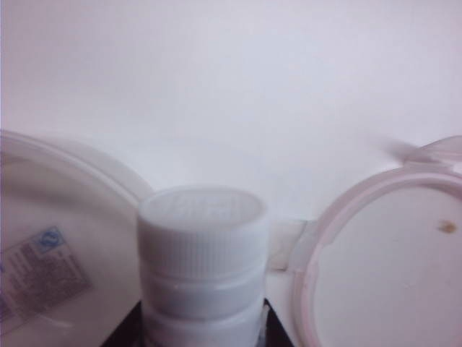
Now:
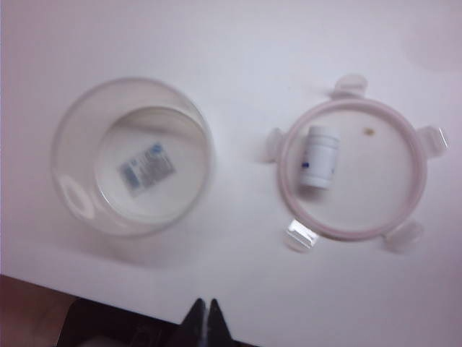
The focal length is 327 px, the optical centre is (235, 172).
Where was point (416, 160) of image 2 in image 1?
out of view
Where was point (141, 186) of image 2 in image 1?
[16, 315]
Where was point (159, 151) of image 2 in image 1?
[55, 244]
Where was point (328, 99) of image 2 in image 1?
[396, 165]
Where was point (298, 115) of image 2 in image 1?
[340, 189]
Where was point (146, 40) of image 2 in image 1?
out of view
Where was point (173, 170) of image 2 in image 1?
[88, 285]
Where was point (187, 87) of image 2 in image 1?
[124, 110]
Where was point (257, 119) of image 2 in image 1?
[266, 191]
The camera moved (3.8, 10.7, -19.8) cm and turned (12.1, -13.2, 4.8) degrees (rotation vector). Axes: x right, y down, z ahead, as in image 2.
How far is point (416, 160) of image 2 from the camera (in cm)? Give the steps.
Match in image 1: out of view, so can't triangulate
Estimated depth ≈ 35.8 cm
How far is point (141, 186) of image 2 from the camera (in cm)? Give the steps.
Match in image 1: (16, 315)
Lens distortion: small
With the camera's turn undone = (16, 315) rotated by (-12.1, 13.2, -4.8) degrees = (108, 399)
Parallax in y = 399 - 186 = 213 px
Pixels from centre = 399 - 172 = 227 px
Depth = (focal length · move down - pixels from centre · move ahead) / parallax = (327 · 10.7 - 227 · (-19.8)) / 213 = (3498.9 - (-4494.6)) / 213 = 7993.5 / 213 = 37.5 cm
